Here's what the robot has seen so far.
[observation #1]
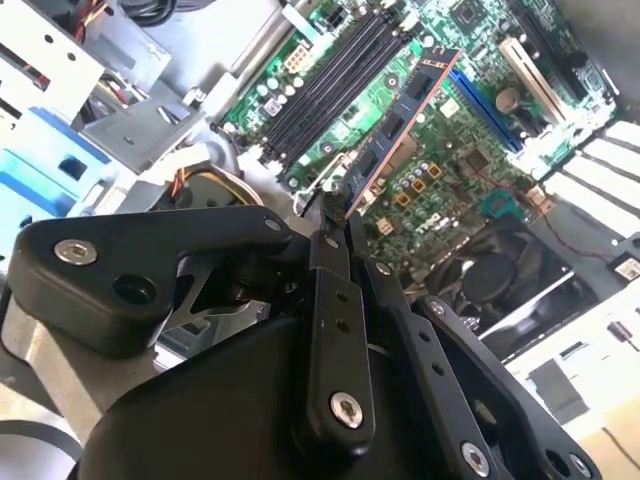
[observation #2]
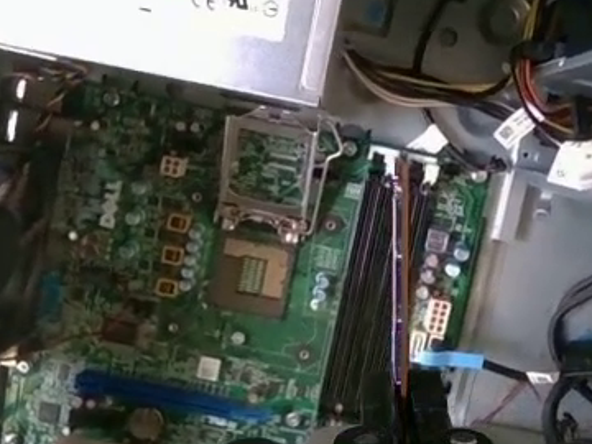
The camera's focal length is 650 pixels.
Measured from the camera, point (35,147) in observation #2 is 29 cm away.
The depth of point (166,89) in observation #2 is 36 cm.
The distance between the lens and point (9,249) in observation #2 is 29 cm.
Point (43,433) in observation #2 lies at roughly 39 cm from the camera.
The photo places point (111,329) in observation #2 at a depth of 38 cm.
